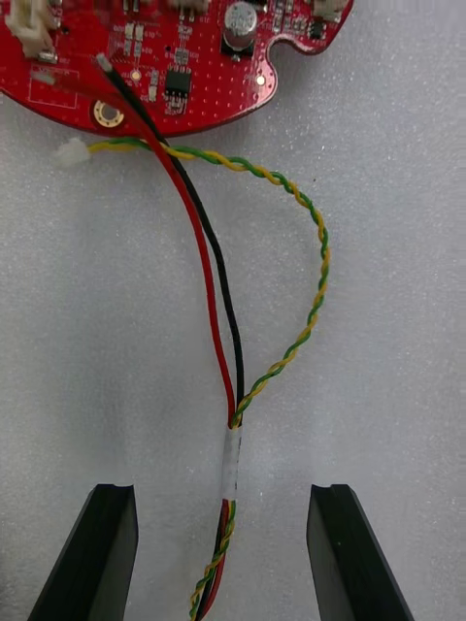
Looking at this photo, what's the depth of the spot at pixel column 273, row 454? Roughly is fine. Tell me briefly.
Depth: 114 millimeters.
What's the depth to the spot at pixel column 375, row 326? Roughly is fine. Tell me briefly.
105 millimeters or so.
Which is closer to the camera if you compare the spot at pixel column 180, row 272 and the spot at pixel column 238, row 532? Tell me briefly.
That would be the spot at pixel column 180, row 272.
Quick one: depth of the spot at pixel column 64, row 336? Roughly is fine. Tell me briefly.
It's about 103 millimeters away.
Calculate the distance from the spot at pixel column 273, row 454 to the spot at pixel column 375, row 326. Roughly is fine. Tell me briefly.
Estimated: 48 millimeters.
